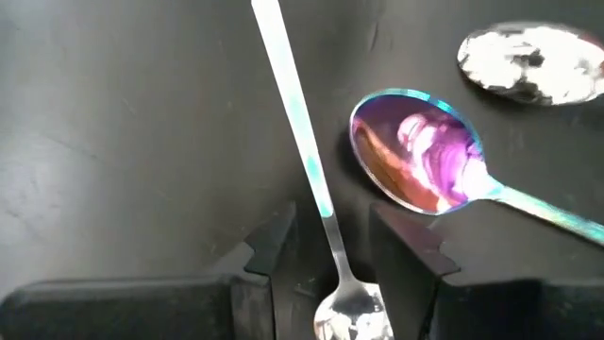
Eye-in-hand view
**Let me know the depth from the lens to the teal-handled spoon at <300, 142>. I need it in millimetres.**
131 mm

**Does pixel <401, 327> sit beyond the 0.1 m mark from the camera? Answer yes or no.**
No

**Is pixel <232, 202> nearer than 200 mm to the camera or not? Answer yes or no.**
Yes

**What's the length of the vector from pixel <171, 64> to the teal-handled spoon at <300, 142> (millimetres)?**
68 mm

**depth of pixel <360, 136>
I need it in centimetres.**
10.6 cm

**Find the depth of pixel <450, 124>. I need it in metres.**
0.102 m

